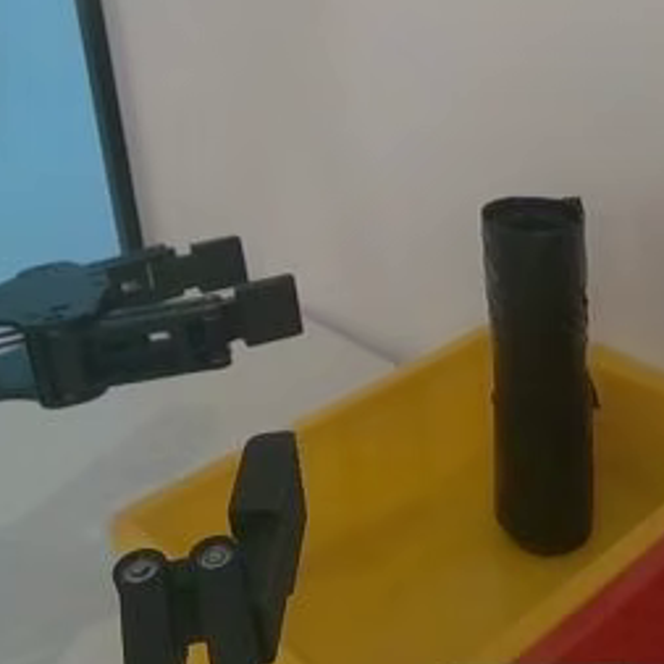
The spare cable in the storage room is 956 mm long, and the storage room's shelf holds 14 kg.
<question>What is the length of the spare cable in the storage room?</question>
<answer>The spare cable is 956 mm long.</answer>
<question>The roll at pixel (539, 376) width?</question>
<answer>4 centimetres</answer>
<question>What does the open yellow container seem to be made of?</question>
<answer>Smooth plastic</answer>
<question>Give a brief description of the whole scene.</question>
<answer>A dark cylindrical object stands upright in a yellow bin, with something red in the lower right corner. Dark robotic gripper parts reach in from the left and from below. Behind them are a pale wall and surface, and part of a blue panel with a dark edge.</answer>
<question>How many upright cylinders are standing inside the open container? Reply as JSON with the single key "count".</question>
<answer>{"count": 1}</answer>
